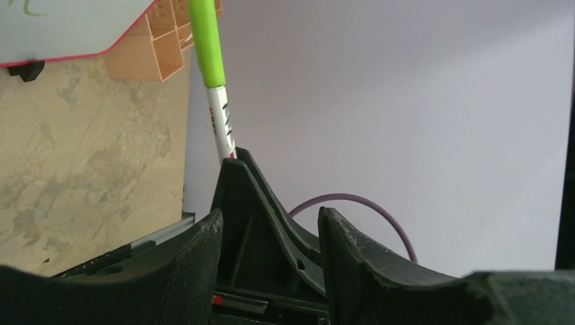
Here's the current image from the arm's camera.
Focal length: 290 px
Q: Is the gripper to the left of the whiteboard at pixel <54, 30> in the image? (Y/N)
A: N
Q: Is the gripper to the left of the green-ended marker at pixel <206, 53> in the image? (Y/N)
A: N
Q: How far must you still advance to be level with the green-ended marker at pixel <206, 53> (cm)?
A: Estimated 5.2 cm.
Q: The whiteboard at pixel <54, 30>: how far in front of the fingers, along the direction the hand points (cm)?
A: I'd say 21.9 cm.
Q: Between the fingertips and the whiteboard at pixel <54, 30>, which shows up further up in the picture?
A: In the picture, the whiteboard at pixel <54, 30> appears further up.
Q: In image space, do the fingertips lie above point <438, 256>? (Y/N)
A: Y.
